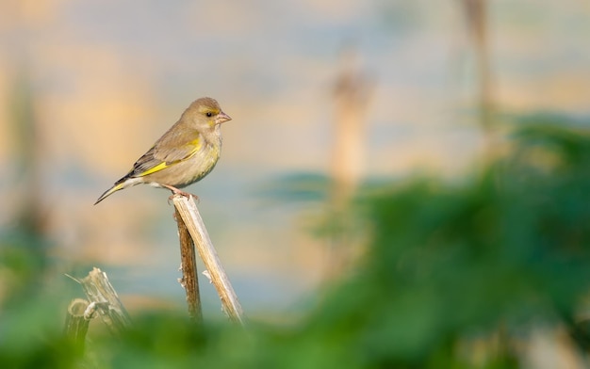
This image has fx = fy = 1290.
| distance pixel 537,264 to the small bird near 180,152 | 67.4 centimetres |
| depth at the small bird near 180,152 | 121.5 centimetres |
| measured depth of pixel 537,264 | 58.0 centimetres |
